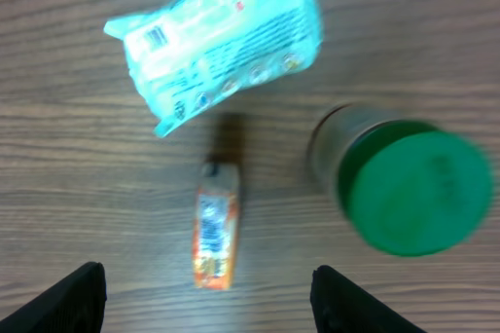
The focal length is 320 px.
[request] Which half of the photo could you skip when looking for the green-lidded jar, left or right? Return JSON.
[reply] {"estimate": "left"}
[request] Which direction, left or right in the image, do you nudge the green-lidded jar to move it farther from the small orange packet at x=217, y=213? Return JSON.
[reply] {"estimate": "right"}
